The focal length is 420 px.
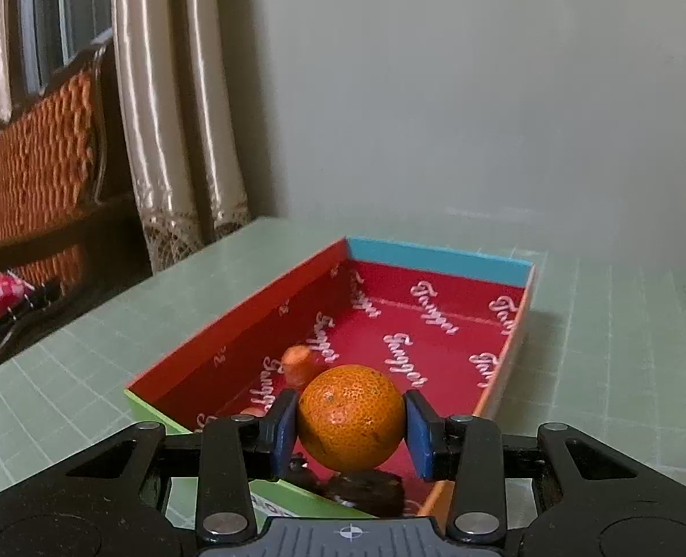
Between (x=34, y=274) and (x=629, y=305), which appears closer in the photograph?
(x=629, y=305)

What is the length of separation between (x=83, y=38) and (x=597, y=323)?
1487 millimetres

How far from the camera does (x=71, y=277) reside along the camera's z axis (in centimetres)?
75.2

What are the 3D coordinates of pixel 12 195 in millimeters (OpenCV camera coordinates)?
(-1027, -270, 1029)

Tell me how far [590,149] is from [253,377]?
427mm

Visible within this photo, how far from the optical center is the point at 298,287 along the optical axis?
1.071ft

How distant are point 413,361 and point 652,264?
0.35 m

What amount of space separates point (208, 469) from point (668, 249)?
0.53 metres

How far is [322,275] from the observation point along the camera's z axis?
0.35 meters

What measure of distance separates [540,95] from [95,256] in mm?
757

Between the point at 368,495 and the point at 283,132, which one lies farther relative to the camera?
the point at 283,132

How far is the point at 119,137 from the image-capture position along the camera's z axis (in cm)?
69.0

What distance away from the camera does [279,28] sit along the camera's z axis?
575 millimetres

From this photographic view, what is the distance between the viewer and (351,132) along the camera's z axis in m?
0.58

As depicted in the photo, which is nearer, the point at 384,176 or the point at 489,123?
the point at 489,123

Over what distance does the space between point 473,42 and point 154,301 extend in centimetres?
47.0

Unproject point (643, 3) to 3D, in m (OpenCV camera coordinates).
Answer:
(0.324, -0.305, 0.309)

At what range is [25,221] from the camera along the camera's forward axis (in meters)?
0.93

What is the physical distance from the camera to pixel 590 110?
39.9 centimetres

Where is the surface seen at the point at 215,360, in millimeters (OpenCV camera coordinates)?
(-80, 51, 259)

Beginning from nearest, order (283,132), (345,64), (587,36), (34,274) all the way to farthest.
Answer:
(587,36) → (345,64) → (283,132) → (34,274)

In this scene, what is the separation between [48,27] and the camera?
4.165 feet

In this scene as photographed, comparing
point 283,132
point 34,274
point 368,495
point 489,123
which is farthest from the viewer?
point 34,274
